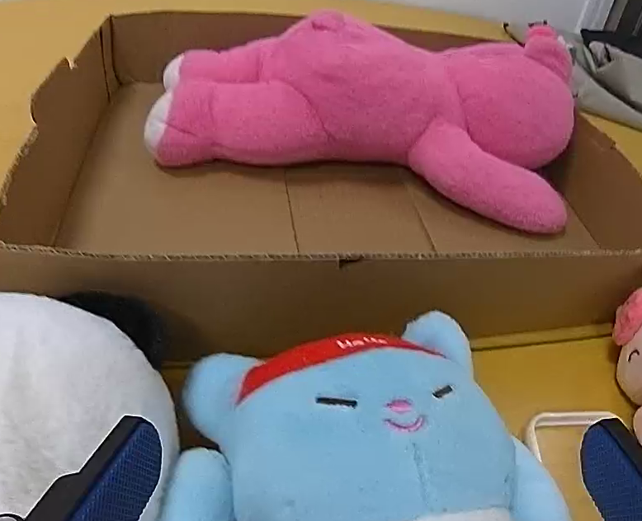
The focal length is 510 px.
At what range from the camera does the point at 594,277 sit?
0.30 metres

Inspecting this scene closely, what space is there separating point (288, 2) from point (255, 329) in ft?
2.53

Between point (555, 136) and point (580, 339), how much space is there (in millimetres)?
184

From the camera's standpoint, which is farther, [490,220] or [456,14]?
[456,14]

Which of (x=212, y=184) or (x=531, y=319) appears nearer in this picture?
(x=531, y=319)

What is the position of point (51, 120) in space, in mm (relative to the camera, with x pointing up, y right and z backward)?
(101, -197, -323)

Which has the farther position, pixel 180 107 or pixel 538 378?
pixel 180 107

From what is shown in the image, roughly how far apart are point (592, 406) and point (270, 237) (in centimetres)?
26.7

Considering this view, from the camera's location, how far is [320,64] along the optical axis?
0.39 metres

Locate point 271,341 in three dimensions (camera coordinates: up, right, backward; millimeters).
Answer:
(-45, -27, -278)

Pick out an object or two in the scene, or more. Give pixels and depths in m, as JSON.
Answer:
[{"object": "pink bear plush", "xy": [371, 109], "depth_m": 0.397}, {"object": "cardboard box", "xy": [297, 282], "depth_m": 0.245}]

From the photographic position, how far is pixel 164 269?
224 millimetres

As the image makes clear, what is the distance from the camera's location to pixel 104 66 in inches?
17.44

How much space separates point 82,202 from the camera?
37.1cm

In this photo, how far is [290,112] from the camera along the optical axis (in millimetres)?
398

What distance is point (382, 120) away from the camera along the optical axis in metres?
0.40

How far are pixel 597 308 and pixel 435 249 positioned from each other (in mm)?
136

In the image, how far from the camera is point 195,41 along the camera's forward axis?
1.598ft
